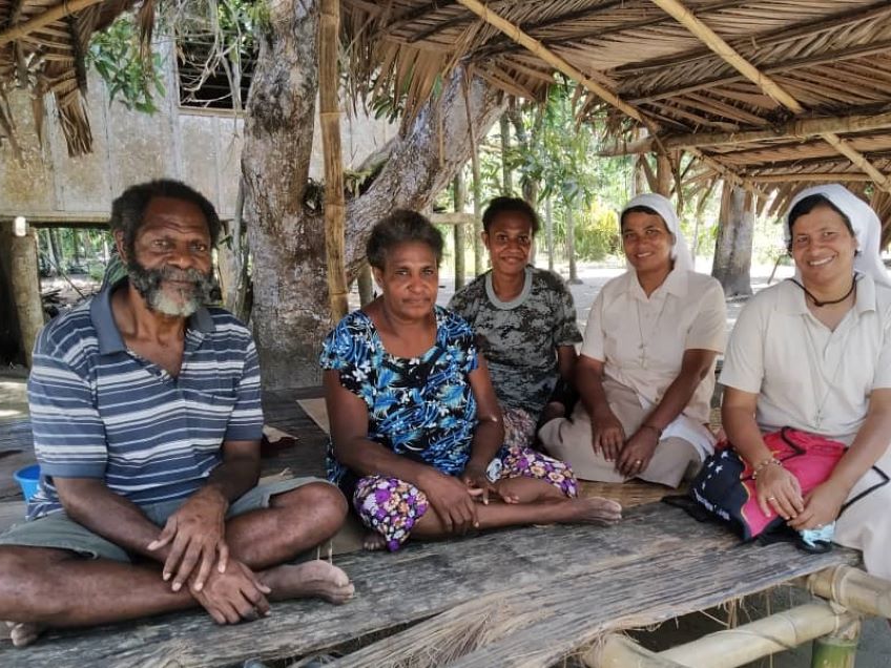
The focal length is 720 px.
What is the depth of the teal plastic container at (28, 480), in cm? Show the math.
Edge pixels: (27, 466), (27, 501)
Actual size ≈ 12.7 cm
Size in the image = 501 - 466 = 35 px
Depth = focal length · actual size / size in the image = 720 · 12.7 / 35 = 261.3 cm
